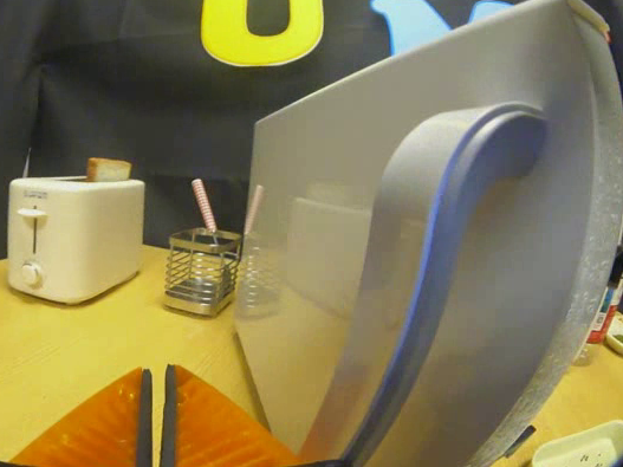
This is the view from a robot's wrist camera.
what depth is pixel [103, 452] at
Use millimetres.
Close to 77 millimetres.
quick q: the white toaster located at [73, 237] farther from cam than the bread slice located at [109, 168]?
No
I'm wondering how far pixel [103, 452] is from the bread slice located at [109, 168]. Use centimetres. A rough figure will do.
My estimate is 47 centimetres.
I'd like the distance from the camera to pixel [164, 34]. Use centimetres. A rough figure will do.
The camera is 71 centimetres from pixel [164, 34].
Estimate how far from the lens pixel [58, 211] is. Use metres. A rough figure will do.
Maybe 0.36 metres.
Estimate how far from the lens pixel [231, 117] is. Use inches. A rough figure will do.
I'd estimate 28 inches.
